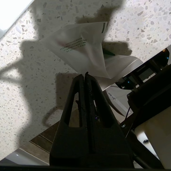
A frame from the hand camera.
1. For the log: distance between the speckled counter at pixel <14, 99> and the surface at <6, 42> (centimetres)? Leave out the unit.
8
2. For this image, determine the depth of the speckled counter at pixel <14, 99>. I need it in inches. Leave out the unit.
8
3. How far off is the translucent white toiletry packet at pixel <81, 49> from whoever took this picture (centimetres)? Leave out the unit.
15
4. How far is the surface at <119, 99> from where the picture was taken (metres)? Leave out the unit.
1.05
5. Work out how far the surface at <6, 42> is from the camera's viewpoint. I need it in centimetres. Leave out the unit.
16
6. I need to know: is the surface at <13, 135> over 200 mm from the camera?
Yes.
